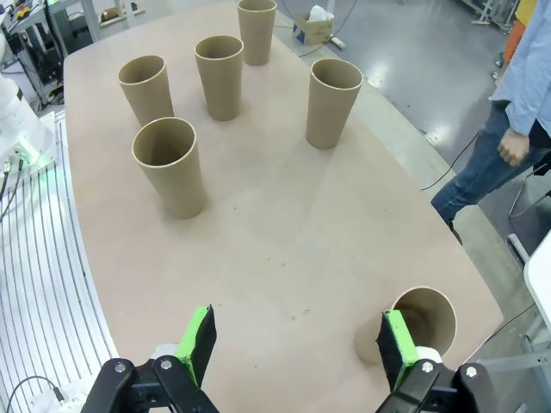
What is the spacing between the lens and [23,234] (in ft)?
2.003

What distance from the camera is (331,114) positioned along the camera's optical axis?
501 mm

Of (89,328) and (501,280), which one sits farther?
(501,280)

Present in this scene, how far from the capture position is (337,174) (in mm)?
564

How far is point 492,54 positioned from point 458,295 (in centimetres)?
376.7

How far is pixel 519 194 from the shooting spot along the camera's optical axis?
1.693 metres

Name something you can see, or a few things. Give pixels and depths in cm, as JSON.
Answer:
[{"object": "lone cup", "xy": [422, 321], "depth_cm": 35.1}]

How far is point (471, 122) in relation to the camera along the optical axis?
1990 mm

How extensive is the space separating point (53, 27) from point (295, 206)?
2.278 meters

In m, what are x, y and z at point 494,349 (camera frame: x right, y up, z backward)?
(1.155, -0.699, -1.235)

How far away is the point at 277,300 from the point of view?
0.452m

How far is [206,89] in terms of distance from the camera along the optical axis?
21.55 inches

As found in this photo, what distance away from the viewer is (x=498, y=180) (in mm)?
907

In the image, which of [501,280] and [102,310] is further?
[501,280]

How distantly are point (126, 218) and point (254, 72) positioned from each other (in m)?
0.453

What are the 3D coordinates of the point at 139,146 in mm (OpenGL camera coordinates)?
(-187, 97, -388)

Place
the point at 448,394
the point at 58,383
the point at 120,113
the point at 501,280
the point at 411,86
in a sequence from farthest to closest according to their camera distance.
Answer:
1. the point at 411,86
2. the point at 501,280
3. the point at 120,113
4. the point at 58,383
5. the point at 448,394

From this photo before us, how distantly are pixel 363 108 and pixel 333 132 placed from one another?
156.7cm
